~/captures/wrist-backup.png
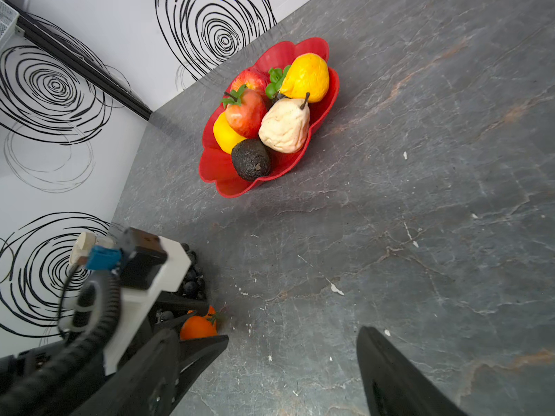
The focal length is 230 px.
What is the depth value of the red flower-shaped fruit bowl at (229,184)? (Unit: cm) 34.4
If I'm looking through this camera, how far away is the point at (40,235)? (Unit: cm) 59.3
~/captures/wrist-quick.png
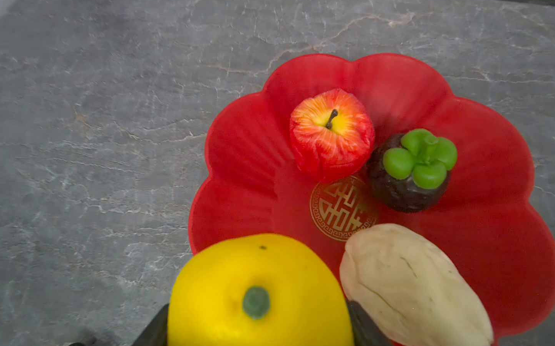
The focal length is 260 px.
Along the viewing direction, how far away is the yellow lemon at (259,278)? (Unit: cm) 6.9
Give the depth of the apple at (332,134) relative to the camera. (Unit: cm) 19.7
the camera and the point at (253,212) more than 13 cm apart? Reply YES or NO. YES.
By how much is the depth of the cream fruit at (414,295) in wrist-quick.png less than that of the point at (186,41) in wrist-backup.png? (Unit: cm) 47.2
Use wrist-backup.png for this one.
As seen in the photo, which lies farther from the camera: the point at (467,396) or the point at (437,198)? point at (437,198)
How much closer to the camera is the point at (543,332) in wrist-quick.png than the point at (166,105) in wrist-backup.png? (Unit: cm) 54.3
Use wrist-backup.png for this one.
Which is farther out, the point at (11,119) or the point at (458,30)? point at (11,119)
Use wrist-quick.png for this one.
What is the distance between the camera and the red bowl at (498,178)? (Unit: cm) 20.5
